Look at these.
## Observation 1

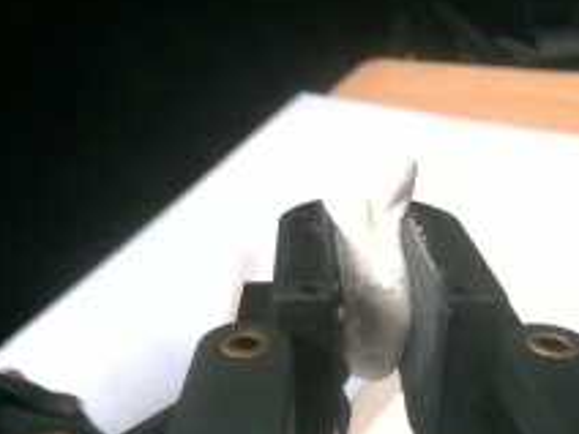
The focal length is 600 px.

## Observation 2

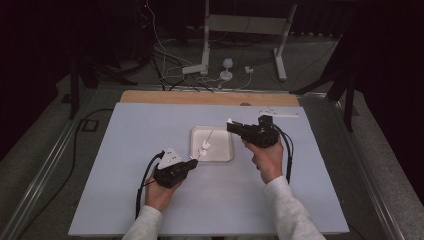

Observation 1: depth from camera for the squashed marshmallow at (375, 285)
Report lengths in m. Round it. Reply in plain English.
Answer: The squashed marshmallow at (375, 285) has a depth from the camera of 0.09m.
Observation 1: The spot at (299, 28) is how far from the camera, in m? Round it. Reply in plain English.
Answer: The spot at (299, 28) is at a depth of 1.32m.
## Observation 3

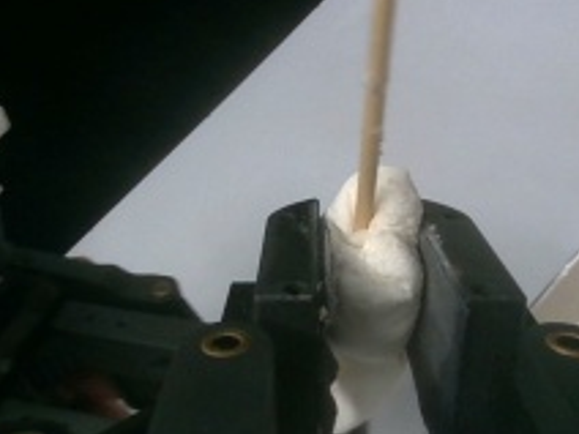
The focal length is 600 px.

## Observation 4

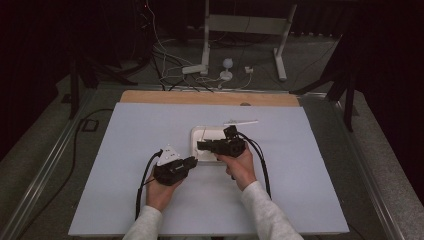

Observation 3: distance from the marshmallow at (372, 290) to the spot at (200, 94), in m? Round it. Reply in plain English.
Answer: The estimated distance from the spot at (200, 94) to the marshmallow at (372, 290) is 1.02m.
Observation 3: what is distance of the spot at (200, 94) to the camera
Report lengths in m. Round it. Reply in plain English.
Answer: The spot at (200, 94) lies at roughly 1.07m from the camera.
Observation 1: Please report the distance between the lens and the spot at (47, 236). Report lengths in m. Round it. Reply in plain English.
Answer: The distance from the camera to the spot at (47, 236) is 1.10m.
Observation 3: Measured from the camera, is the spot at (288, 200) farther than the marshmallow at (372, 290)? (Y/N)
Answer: Y
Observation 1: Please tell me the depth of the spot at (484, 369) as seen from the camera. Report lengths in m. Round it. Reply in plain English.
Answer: Along the camera's viewing axis, the spot at (484, 369) is 0.08m out.
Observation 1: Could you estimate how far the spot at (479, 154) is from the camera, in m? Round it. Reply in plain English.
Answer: The spot at (479, 154) appears at a camera distance of 0.43m.
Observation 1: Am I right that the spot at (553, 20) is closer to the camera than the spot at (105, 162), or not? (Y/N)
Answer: N
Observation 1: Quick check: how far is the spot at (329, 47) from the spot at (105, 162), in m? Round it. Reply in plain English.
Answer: The distance separating the spot at (329, 47) and the spot at (105, 162) is roughly 0.58m.
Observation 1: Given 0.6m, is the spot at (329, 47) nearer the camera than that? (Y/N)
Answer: N
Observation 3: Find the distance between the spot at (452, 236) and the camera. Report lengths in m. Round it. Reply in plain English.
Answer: Seen from the camera, the spot at (452, 236) lies at a depth of 0.09m.
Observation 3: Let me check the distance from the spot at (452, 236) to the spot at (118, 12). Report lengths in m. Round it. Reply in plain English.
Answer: The distance of the spot at (452, 236) from the spot at (118, 12) is about 0.98m.
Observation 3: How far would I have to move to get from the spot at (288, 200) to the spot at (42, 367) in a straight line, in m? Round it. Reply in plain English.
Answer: From the spot at (288, 200) to the spot at (42, 367) it is 0.20m.
